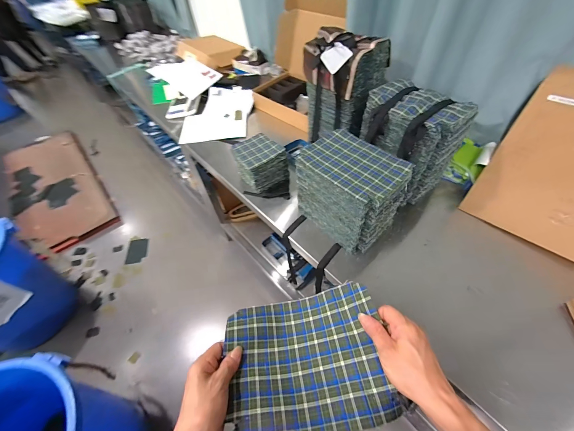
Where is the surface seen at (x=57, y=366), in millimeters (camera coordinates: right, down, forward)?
(-746, 490, 824)

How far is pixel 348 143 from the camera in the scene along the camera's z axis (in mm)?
718

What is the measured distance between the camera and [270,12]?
121.7 cm

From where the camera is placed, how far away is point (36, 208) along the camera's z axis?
81.48 inches

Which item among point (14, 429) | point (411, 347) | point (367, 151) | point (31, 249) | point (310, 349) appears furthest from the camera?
point (31, 249)

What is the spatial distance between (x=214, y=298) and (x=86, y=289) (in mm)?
803

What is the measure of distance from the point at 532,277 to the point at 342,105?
0.78m

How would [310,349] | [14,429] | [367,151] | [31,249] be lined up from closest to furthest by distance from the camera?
[310,349], [367,151], [14,429], [31,249]

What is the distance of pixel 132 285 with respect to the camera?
1.59 meters

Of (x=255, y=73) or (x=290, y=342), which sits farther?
(x=255, y=73)

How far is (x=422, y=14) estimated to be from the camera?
0.77 m

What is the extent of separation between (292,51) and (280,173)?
78.9 cm

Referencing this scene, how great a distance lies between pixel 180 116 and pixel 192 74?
0.32 meters

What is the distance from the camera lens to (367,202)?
582 millimetres

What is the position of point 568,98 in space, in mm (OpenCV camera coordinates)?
(779, -323, 703)

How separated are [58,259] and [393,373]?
2.06 meters

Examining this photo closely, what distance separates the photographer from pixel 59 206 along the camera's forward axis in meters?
2.08

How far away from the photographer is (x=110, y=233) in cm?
196.7

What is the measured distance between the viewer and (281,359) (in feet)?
1.28

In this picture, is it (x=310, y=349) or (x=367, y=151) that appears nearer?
(x=310, y=349)

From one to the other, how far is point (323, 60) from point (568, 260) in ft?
2.92

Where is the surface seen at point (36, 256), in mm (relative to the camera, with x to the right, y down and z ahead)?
(-1419, 232, 1433)

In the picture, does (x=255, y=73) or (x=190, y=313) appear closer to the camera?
(x=255, y=73)
